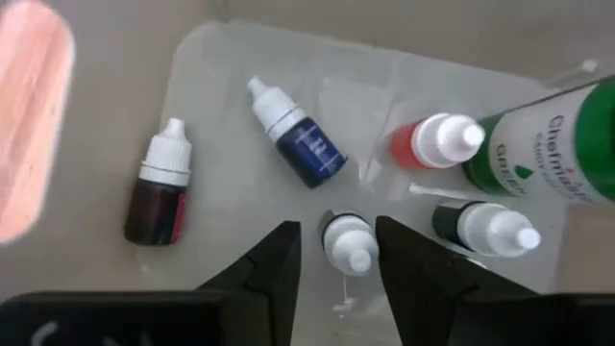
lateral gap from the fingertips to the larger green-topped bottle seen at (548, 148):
right by 5.5 centimetres
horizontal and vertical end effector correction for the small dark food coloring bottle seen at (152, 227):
left by 6.9 centimetres; down by 0.3 centimetres
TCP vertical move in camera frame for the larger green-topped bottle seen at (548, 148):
up
